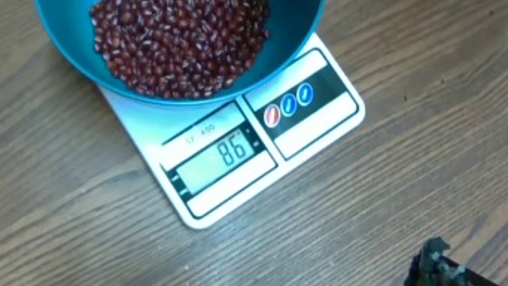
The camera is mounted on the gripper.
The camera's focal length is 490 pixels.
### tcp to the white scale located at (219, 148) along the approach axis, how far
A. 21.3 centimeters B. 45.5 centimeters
A

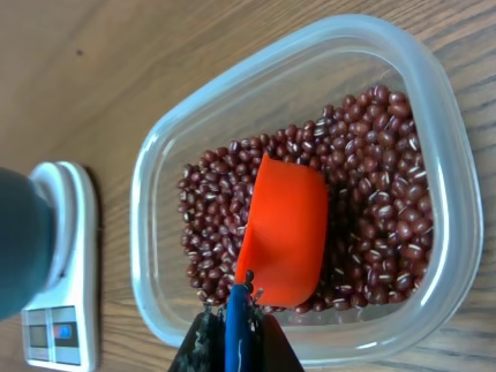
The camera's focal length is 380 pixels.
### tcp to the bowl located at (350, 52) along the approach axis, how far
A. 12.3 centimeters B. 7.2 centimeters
B

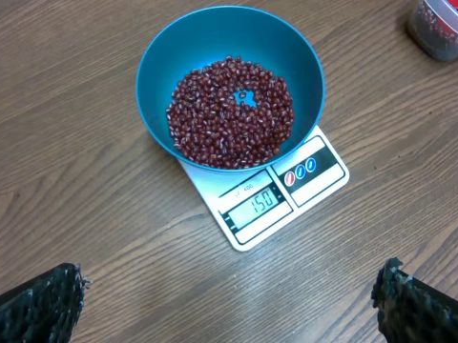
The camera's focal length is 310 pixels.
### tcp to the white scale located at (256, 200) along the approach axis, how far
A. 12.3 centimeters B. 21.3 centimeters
B

